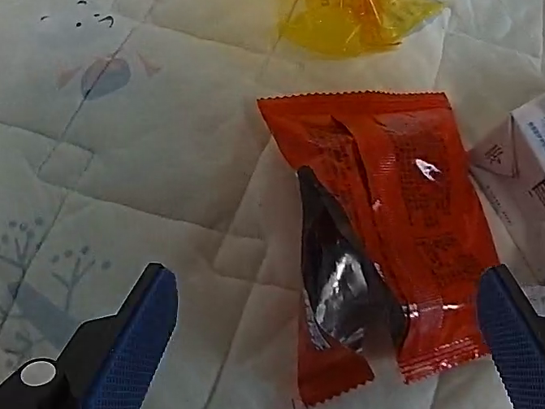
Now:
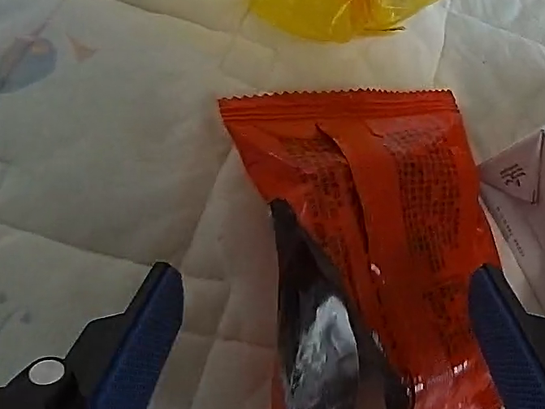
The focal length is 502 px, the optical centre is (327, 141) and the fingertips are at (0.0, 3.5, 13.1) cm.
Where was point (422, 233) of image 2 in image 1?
[418, 197]
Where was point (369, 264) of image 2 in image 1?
[375, 220]
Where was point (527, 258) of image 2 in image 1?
[515, 226]
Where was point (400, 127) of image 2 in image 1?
[400, 119]
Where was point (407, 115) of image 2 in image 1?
[406, 110]
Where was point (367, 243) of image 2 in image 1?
[372, 205]
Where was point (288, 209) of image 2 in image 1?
[313, 181]
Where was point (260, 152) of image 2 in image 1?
[291, 136]
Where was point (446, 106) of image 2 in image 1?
[439, 104]
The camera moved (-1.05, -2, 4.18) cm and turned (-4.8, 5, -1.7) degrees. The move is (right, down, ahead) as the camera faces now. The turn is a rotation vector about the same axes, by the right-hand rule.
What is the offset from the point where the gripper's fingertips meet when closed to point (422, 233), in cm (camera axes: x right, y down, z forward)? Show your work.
Same point in image 1: (418, 197)
Lens distortion: small
With the camera's turn undone = (418, 197) rotated by (4.8, -5, 1.7) degrees = (372, 156)
Parallax in y = 156 − 233 = -77 px
Pixels from centre = 156 − 141 = 15 px
Depth = (focal length × move down − pixels from centre × move ahead) / parallax = (502 × (-2) − 15 × 4.18) / (-77) = (-1004 − 62.7) / (-77) = -1066.7 / (-77) = 13.9 cm
Right of the camera = (x − centre x) × depth / focal length = (422 − 327) × 13.9 / 502 = 2.6 cm
Down from the camera = (y − centre y) × depth / focal length = (233 − 141) × 13.9 / 502 = 2.5 cm
Offset = (right, down, depth) − fingertips = (2.6, 2.5, 13.9) − (0.0, 3.5, 13.1) = (2.6, -1.0, 0.8) cm
Would closing now pinch that exact spot? maybe
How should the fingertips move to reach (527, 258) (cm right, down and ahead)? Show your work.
Same point in image 1: (515, 226)
Lens distortion: large, but it mostly cancels out here
With the camera's turn undone = (515, 226) rotated by (4.8, -5, 1.7) degrees = (463, 186)
Parallax in y = 186 − 258 = -72 px
Pixels from centre = 186 − 141 = 45 px
Depth = (focal length × move down − pixels from centre × move ahead) / parallax = (502 × (-2) − 45 × 4.18) / (-72) = (-1004 − 188.1) / (-72) = -1192.1 / (-72) = 16.6 cm
Right of the camera ≈ 7.1 cm
Down from the camera ≈ 4.1 cm
Offset = (right, down, depth) − fingertips = (7.1, 4.1, 16.6) − (0.0, 3.5, 13.1) = (7.1, 0.6, 3.5) cm
Would closing now pinch that exact spot? no
